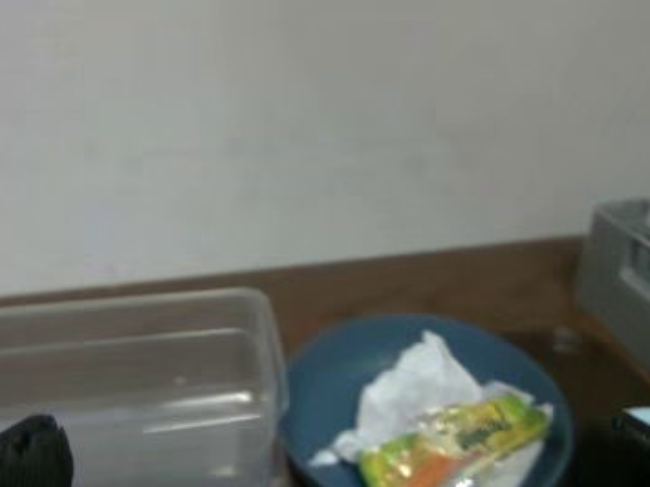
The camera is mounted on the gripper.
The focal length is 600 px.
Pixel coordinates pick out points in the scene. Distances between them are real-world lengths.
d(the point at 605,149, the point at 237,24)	17.9 in.
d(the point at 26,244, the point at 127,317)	9.4 in.
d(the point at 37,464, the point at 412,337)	17.1 in.
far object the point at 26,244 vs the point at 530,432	The point at 26,244.
